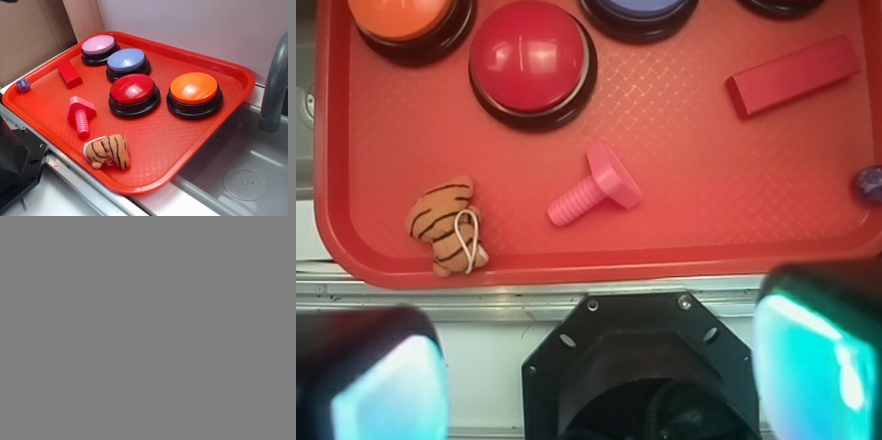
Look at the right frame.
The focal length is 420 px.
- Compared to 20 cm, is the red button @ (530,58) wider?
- No
